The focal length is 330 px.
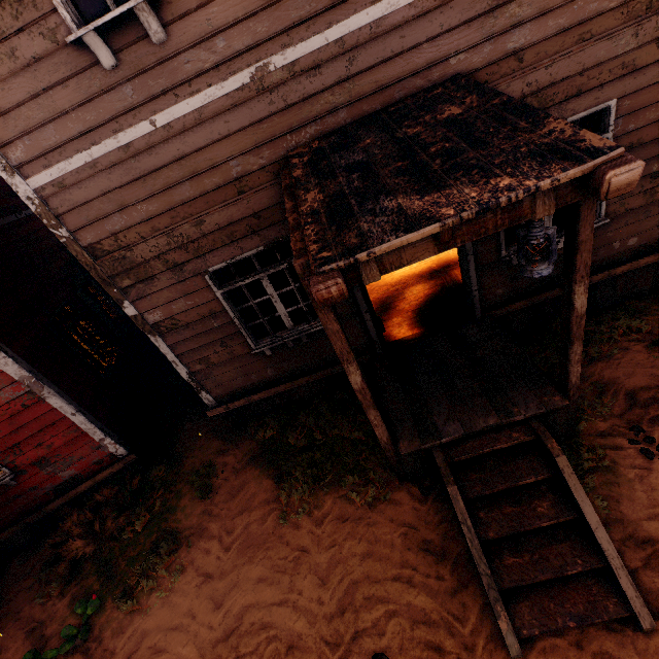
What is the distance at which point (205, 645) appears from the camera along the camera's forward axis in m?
3.88

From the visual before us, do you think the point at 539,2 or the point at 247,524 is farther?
the point at 247,524

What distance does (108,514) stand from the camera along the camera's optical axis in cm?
563

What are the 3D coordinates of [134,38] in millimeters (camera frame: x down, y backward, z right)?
(-2786, -3156, -1869)

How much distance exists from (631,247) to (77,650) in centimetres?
955

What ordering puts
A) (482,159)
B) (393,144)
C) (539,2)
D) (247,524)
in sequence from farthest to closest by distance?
(247,524)
(539,2)
(393,144)
(482,159)

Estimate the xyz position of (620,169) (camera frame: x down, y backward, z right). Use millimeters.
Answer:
(-944, -1943, 1716)

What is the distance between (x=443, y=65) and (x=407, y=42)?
1.49 feet

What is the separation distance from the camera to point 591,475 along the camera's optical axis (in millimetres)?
3889

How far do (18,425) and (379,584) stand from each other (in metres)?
5.68

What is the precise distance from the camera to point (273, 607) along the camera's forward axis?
3951 millimetres

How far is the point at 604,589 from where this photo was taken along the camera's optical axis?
10.2 feet

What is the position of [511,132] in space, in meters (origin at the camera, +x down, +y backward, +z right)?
(-1.49, -2.48, 1.37)

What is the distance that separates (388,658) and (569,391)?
346cm

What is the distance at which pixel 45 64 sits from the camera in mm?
3217

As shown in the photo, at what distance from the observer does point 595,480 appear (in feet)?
12.9

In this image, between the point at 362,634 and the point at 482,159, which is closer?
the point at 482,159

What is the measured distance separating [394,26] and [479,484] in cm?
490

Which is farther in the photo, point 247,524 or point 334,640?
point 247,524

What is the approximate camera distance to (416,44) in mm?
3365

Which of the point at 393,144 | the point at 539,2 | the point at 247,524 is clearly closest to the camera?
the point at 393,144

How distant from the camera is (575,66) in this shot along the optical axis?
3.59 m

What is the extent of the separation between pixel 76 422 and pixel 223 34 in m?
5.78
